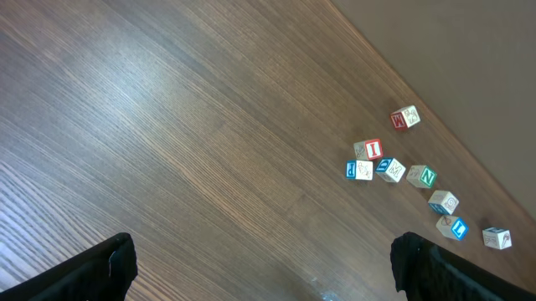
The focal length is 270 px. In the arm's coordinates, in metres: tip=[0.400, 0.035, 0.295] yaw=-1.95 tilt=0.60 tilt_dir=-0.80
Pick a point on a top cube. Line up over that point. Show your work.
Top cube: pixel (404, 117)
Where the gripper would land: (210, 191)
Error right in the image ≈ 0.318 m
Error up in the image ≈ 0.124 m
Image right, in the arm's axes = (cos(yaw), sin(yaw)) = (cos(-1.95), sin(-1.95)) = (-0.370, -0.929)
Image up, in the arm's axes = (-sin(yaw), cos(yaw)) = (0.929, -0.370)
Move = error right · image right + error up · image up = 0.318 · (-0.370, -0.929) + 0.124 · (0.929, -0.370) = (-0.002, -0.341) m
Target = tip + move = (0.400, 0.035) + (-0.002, -0.341) = (0.398, -0.306) m
Distance to move = √((-0.002)² + (-0.341)²) = 0.341 m
Already lined up (within 0.02 m)? 0.341 ≥ 0.02, so no
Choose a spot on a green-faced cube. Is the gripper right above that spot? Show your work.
Green-faced cube: pixel (421, 176)
Where the gripper would land: (210, 191)
Error right in the image ≈ 0.350 m
Error up in the image ≈ 0.024 m
Image right, in the arm's axes = (cos(yaw), sin(yaw)) = (cos(-1.95), sin(-1.95)) = (-0.370, -0.929)
Image up, in the arm's axes = (-sin(yaw), cos(yaw)) = (0.929, -0.370)
Move = error right · image right + error up · image up = 0.350 · (-0.370, -0.929) + 0.024 · (0.929, -0.370) = (-0.107, -0.334) m
Target = tip + move = (0.400, 0.035) + (-0.107, -0.334) = (0.293, -0.299) m
Distance to move = √((-0.107)² + (-0.334)²) = 0.351 m
Lined up (within 0.02 m)? 0.351 ≥ 0.02, so no
